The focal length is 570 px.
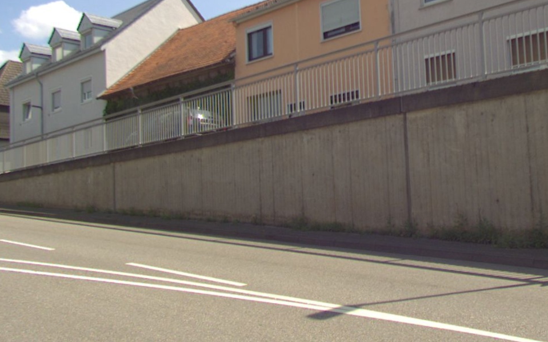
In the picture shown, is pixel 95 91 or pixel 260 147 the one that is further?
pixel 95 91

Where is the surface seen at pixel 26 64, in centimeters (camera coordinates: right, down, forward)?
(-1731, -735, 4280)

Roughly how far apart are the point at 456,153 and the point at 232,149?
21.9 ft

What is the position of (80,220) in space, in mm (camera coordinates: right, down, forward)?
(-6086, 1525, 19119)

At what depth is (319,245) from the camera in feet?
36.9

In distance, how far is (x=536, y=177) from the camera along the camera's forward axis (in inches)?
357

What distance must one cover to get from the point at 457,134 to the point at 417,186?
51.1 inches

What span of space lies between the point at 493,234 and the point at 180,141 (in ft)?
32.5

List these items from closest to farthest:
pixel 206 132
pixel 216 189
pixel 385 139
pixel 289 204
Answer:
pixel 385 139 < pixel 289 204 < pixel 216 189 < pixel 206 132

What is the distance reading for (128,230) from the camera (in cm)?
1616

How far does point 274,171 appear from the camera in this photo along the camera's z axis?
13948 mm

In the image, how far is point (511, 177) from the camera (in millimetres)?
9393

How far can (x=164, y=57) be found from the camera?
34.9 meters

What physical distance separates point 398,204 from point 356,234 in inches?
48.0

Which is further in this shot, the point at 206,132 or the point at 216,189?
the point at 206,132

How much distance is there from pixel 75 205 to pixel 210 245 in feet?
37.9

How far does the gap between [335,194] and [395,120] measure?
220 cm

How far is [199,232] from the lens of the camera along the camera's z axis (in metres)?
14.3

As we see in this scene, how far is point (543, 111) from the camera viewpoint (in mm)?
8969

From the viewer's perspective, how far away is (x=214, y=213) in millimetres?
15773

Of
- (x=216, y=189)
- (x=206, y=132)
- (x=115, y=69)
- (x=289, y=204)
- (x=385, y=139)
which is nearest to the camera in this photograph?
(x=385, y=139)

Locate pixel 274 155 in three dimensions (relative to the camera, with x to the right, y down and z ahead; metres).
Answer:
(0.03, -0.36, 14.00)

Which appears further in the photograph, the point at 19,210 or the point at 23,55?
the point at 23,55
